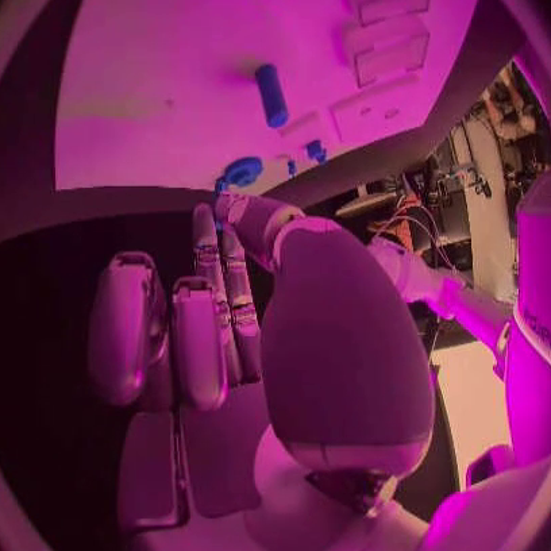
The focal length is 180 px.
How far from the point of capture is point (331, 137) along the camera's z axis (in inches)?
9.42

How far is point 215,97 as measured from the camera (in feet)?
0.380

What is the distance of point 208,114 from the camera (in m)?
0.131

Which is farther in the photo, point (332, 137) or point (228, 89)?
point (332, 137)

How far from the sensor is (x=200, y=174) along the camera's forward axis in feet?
0.792

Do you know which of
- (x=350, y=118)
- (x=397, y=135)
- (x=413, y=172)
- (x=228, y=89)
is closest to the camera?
(x=228, y=89)

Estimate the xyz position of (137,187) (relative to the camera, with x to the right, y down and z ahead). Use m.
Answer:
(-0.189, -0.097, 0.194)

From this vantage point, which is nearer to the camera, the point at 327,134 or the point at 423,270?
the point at 327,134

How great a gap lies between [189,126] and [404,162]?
61.1 centimetres

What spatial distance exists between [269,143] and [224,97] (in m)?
0.108

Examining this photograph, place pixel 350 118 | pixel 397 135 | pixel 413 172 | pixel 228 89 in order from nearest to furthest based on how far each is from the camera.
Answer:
pixel 228 89, pixel 350 118, pixel 397 135, pixel 413 172

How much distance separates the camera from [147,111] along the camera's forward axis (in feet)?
0.314

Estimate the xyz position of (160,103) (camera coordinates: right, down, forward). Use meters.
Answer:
(-0.086, -0.103, 0.095)

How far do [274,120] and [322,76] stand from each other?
77 mm

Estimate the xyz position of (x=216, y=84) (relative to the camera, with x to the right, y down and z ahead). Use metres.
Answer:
(-0.044, -0.115, 0.103)

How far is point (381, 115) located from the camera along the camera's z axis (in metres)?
0.191

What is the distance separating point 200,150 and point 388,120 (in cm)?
27.1

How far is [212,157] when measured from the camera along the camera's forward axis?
0.210m

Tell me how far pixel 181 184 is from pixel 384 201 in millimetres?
1793

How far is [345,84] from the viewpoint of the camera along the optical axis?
0.138 metres

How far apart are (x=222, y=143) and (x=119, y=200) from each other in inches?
6.70

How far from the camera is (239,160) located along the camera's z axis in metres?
0.239

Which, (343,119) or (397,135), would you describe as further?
(397,135)
